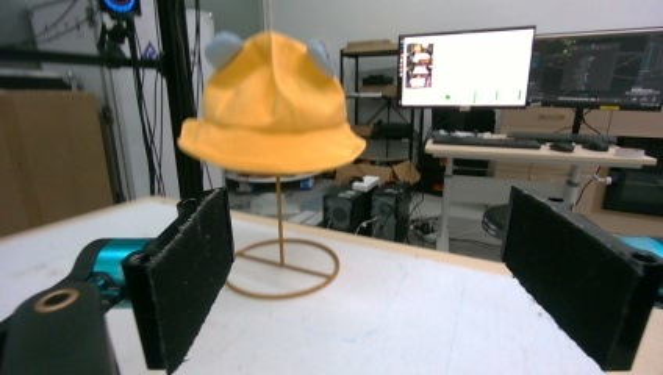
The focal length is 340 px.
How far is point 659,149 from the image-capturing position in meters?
1.94

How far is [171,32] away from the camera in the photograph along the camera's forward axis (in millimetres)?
1357

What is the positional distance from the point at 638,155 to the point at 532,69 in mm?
592

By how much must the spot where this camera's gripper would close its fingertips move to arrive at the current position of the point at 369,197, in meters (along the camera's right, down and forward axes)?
(0.200, 0.052, 1.741)

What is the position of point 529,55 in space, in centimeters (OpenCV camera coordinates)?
(88.4, -58.8, 150.7)

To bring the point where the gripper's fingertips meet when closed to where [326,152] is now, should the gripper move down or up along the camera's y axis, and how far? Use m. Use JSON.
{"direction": "up", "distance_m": 0.043}

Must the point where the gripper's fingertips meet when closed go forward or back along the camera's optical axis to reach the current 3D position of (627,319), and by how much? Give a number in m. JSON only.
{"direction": "back", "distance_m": 0.051}

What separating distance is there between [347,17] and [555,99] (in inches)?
87.72

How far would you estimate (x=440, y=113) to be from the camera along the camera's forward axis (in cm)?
291.9

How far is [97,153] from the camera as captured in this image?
1821 millimetres

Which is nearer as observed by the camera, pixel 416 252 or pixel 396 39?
pixel 416 252

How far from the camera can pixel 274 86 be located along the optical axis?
0.34 m

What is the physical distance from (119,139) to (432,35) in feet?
5.68

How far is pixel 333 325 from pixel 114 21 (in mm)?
1349

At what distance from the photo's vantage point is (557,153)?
1277 millimetres

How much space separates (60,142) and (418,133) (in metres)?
2.64

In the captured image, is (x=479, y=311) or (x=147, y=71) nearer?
(x=479, y=311)

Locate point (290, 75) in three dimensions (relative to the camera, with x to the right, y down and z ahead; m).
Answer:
(-0.045, -0.120, 0.368)

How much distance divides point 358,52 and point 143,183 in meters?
2.06

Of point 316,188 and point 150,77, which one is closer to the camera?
point 150,77

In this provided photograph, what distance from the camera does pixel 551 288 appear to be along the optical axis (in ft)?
0.26

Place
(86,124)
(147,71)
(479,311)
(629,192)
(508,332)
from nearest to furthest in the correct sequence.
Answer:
(508,332) < (479,311) < (147,71) < (86,124) < (629,192)

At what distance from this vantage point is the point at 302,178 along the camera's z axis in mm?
3125

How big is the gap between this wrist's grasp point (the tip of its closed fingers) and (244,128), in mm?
254

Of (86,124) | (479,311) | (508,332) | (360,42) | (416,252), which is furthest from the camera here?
(360,42)

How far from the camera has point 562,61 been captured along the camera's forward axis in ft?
4.94

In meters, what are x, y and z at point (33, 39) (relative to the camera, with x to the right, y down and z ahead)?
(-1.951, -0.964, 2.215)
